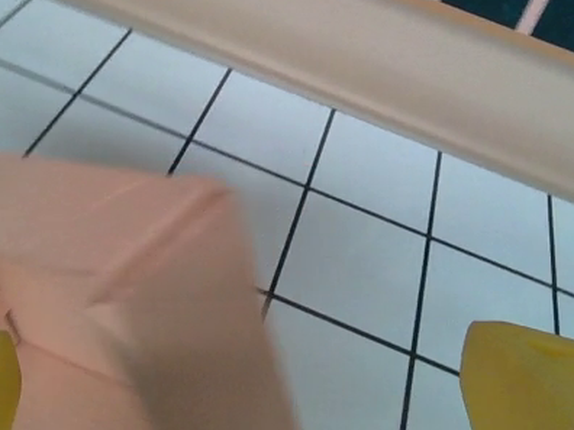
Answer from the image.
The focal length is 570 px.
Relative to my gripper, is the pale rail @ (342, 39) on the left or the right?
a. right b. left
a. right

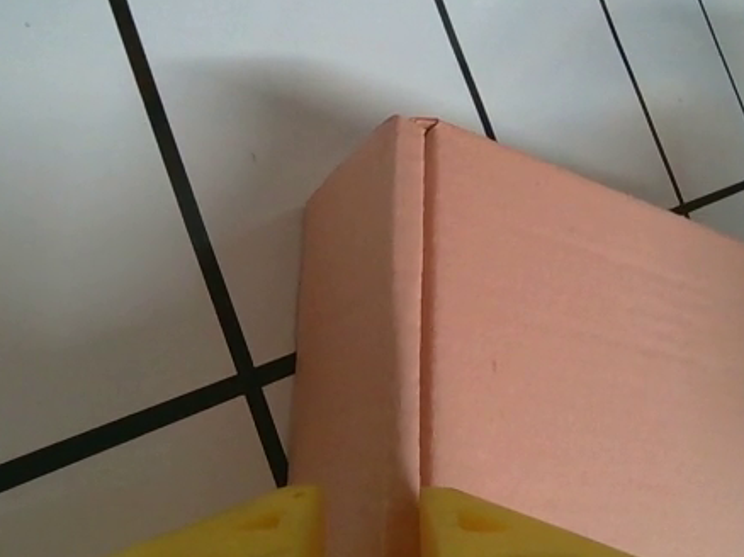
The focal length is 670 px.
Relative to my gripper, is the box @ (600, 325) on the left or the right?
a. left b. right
b. right

